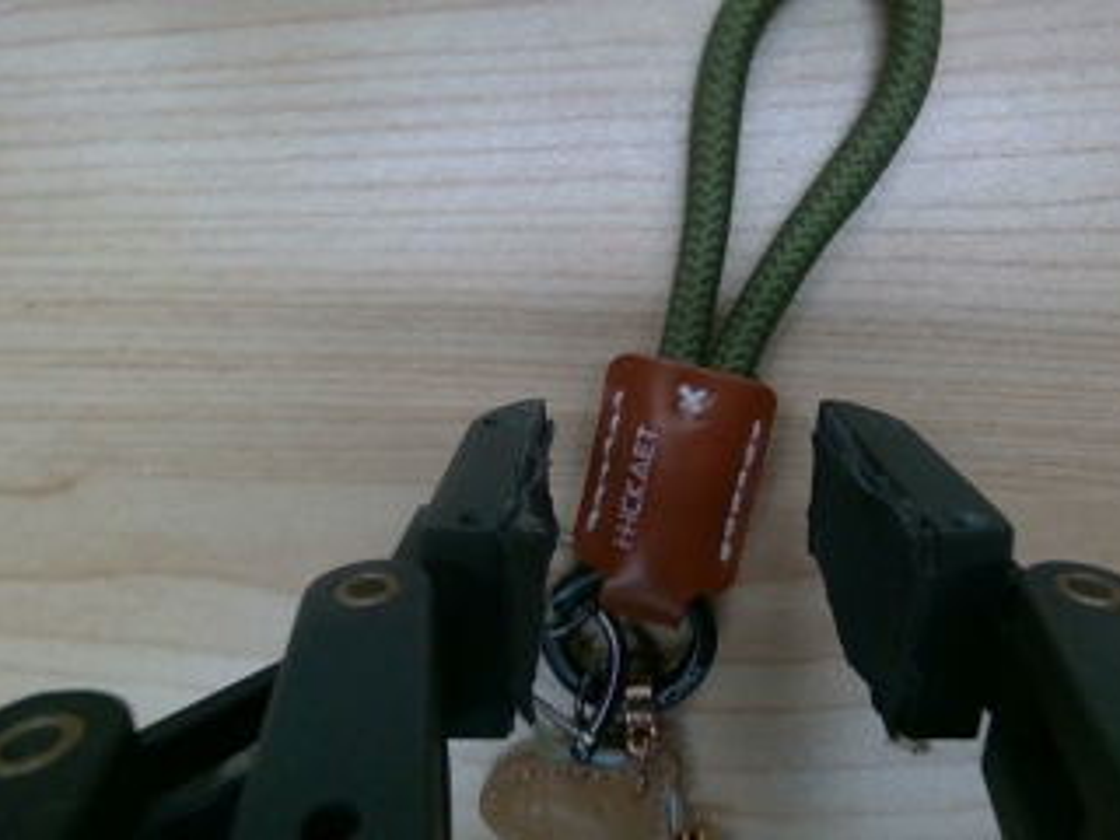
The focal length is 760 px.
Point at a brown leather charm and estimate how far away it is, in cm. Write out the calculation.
Position in the image: (687, 414)
Endpoints: (643, 618), (696, 368)
Span in pixels = √((696 − 643)² + (618 − 368)²) = 256 px
Physical span ≈ 3.8 cm
Depth = focal length × physical span / span in pixels = 760 × 3.8 / 256 = 11.3 cm
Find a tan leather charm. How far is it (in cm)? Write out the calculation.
Position in the image: (554, 796)
Endpoints: (484, 789), (680, 789)
Span in pixels = 680 − 484 = 196 px
Physical span ≈ 3.3 cm
Depth = focal length × physical span / span in pixels = 760 × 3.3 / 196 = 12.8 cm
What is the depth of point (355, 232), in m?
0.117
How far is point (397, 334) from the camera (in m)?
0.119
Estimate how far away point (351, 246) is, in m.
0.117
